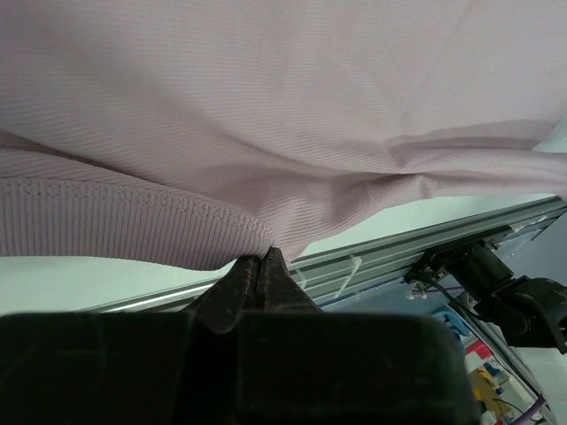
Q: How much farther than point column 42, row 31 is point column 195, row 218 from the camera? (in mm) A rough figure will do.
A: ~35 mm.
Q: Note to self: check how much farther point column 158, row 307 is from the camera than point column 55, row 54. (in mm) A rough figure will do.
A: ~133 mm.
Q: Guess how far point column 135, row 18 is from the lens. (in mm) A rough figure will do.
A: ~106 mm.
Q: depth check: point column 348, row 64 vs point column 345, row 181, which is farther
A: Point column 345, row 181.
